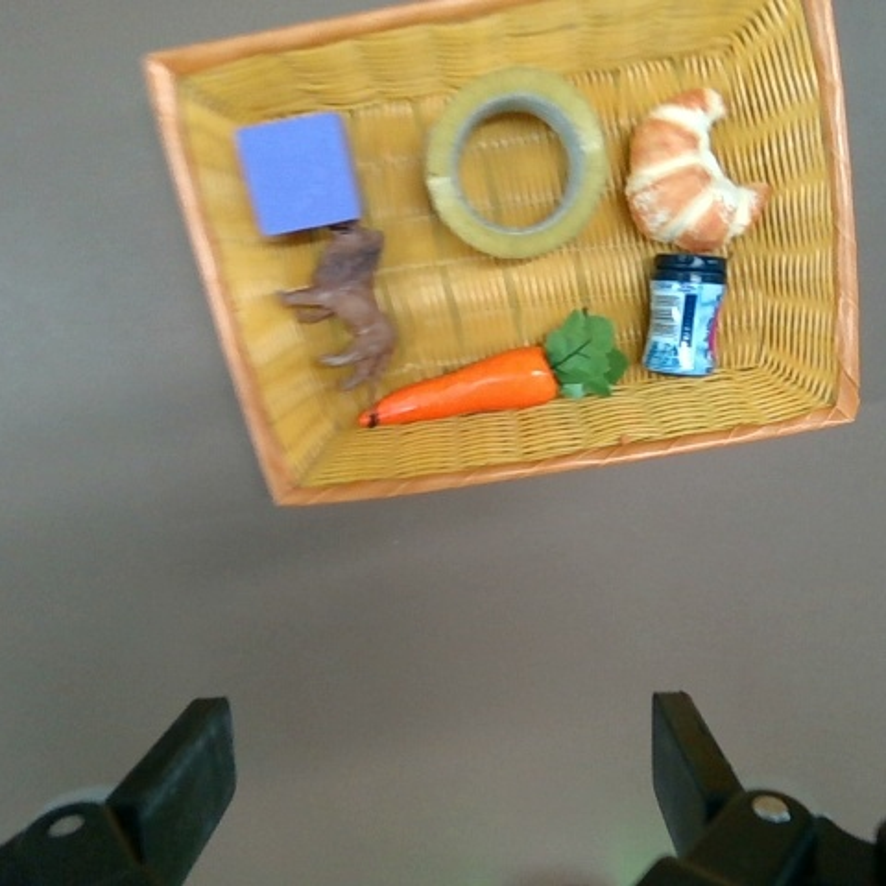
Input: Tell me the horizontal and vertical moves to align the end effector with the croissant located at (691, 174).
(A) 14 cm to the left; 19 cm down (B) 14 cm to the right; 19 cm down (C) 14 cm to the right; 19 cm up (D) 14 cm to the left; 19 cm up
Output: (C)
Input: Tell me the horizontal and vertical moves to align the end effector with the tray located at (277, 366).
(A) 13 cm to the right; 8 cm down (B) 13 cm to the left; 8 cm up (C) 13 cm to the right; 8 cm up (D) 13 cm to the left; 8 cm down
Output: (B)
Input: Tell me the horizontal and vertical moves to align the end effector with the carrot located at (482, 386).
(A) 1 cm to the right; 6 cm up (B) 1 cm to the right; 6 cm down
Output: (A)
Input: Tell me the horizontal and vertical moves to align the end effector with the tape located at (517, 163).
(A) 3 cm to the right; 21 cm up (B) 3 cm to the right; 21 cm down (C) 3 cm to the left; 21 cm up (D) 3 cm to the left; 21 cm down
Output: (A)
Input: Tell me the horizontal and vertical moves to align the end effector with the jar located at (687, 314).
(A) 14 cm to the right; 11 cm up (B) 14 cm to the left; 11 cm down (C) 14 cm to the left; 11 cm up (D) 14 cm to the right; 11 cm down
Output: (A)
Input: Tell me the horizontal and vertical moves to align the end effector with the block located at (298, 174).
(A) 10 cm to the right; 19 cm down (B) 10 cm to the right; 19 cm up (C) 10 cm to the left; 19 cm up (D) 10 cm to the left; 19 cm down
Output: (C)
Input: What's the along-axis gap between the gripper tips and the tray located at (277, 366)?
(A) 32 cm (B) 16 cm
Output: (A)
